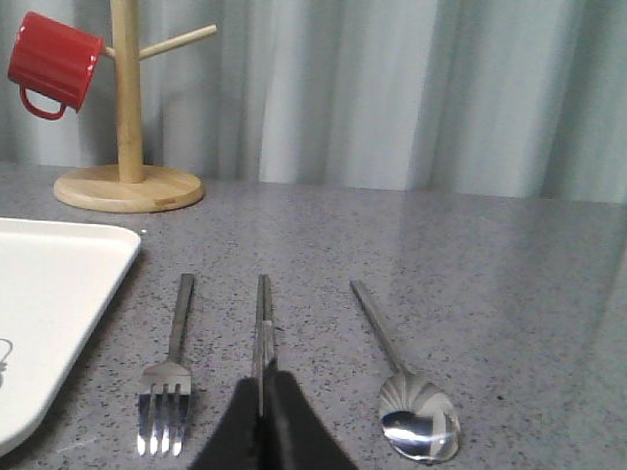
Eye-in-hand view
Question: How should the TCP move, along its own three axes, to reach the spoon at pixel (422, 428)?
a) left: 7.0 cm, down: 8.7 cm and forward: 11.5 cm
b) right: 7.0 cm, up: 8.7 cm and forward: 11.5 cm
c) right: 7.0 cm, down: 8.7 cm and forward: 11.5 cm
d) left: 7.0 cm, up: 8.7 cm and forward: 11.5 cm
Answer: c) right: 7.0 cm, down: 8.7 cm and forward: 11.5 cm

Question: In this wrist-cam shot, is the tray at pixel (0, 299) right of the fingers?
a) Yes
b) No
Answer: b) No

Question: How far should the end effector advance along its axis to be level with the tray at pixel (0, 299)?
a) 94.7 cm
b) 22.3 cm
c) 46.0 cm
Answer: b) 22.3 cm

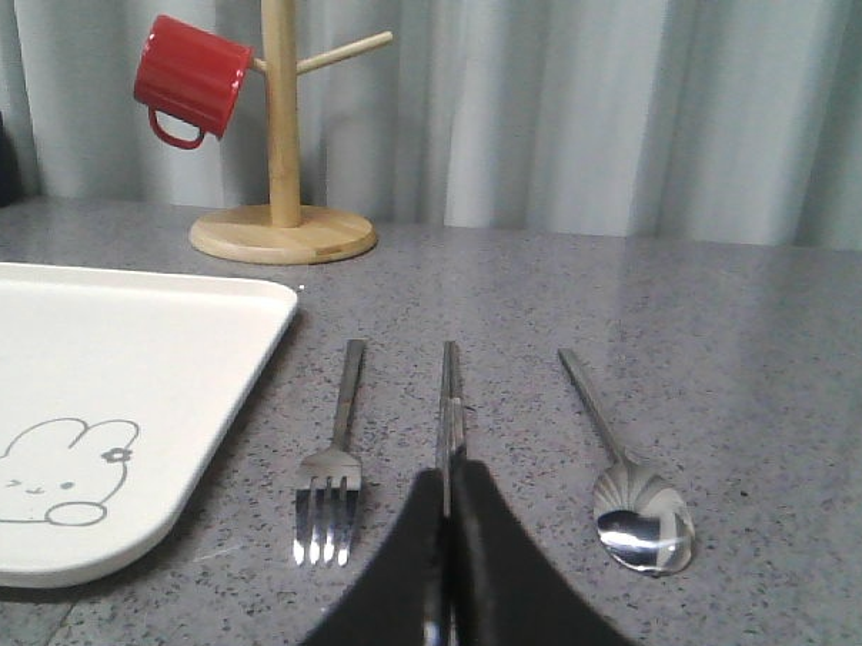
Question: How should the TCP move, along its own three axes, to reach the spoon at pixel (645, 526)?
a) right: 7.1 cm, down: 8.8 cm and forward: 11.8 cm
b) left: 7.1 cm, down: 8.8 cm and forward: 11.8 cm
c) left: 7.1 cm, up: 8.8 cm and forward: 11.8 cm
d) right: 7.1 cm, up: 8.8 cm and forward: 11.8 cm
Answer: a) right: 7.1 cm, down: 8.8 cm and forward: 11.8 cm

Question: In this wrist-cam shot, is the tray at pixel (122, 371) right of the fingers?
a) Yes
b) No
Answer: b) No

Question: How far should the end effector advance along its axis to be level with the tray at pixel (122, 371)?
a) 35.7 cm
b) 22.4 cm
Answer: b) 22.4 cm

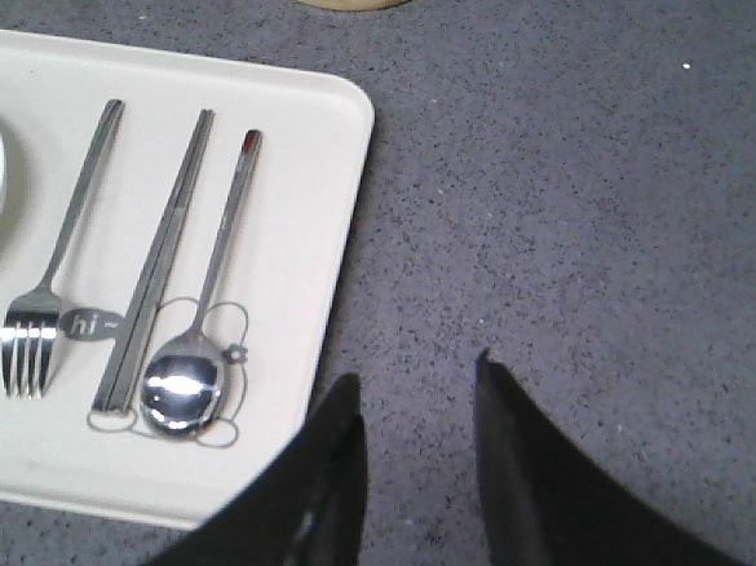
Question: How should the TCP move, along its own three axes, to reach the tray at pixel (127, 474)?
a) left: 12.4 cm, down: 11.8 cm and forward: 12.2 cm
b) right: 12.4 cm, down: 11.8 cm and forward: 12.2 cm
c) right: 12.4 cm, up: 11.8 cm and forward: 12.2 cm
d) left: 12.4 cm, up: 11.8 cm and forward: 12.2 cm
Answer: a) left: 12.4 cm, down: 11.8 cm and forward: 12.2 cm

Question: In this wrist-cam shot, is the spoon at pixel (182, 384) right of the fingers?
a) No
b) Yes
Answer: a) No

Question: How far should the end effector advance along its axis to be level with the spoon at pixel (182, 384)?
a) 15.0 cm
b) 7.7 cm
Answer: a) 15.0 cm

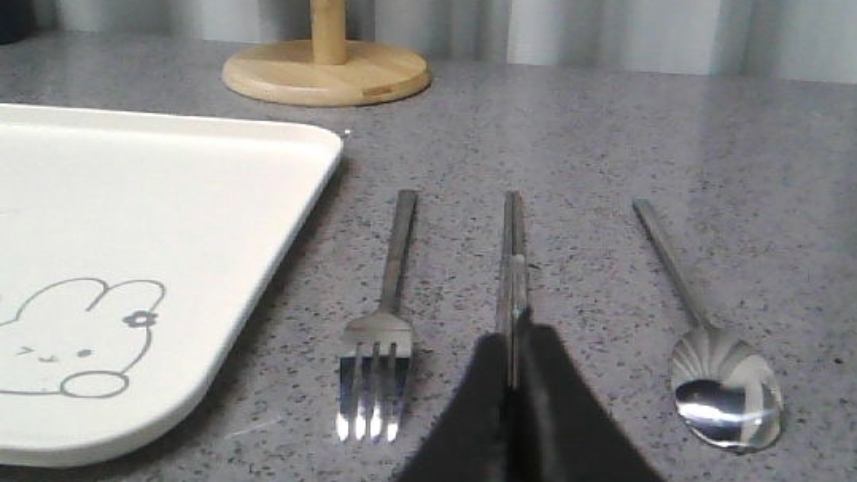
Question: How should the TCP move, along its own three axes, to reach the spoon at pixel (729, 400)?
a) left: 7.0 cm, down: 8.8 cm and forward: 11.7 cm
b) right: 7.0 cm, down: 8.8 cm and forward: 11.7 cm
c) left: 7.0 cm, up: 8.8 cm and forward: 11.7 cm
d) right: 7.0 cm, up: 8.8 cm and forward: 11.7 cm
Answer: b) right: 7.0 cm, down: 8.8 cm and forward: 11.7 cm

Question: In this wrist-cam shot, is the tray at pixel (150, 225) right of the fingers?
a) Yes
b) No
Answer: b) No

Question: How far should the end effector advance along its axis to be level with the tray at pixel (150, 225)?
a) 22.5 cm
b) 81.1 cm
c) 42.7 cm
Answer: a) 22.5 cm

